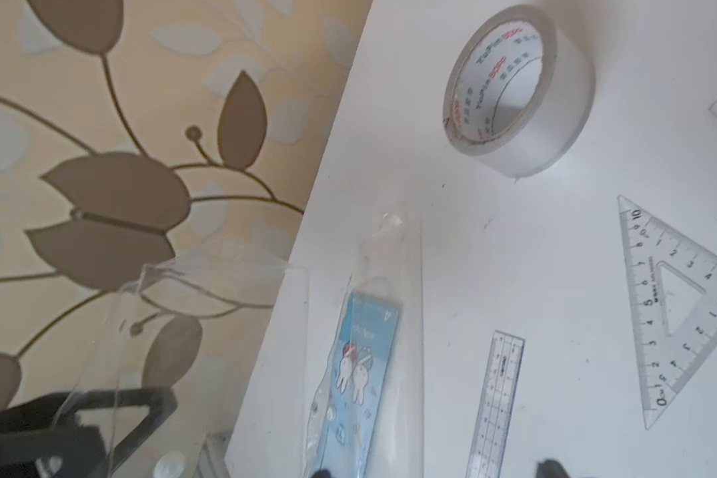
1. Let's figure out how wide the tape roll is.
approx. 100 mm
